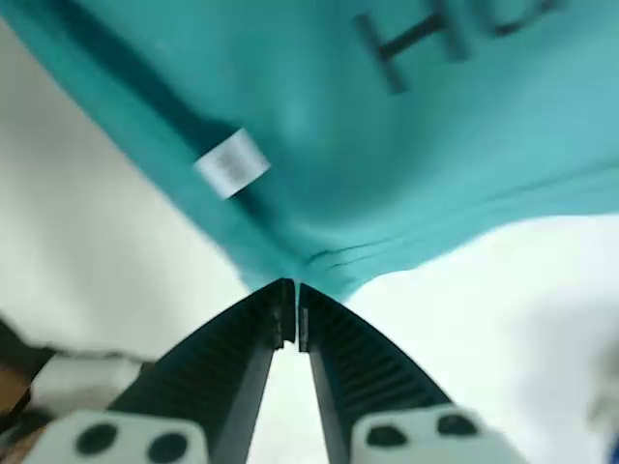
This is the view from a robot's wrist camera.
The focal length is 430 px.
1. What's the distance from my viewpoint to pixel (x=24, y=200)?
17.2 cm.
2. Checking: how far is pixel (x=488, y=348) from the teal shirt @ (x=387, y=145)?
Just about 9.8 cm.
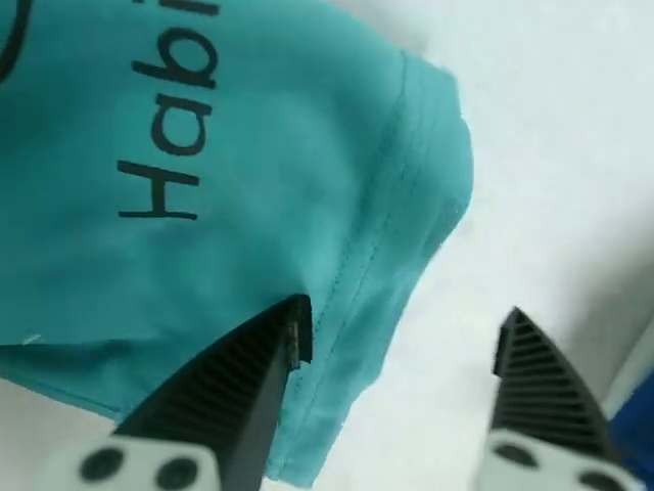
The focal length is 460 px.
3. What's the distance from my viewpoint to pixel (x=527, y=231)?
14.2 cm.
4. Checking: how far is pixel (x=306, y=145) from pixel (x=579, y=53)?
Just about 7.4 cm.
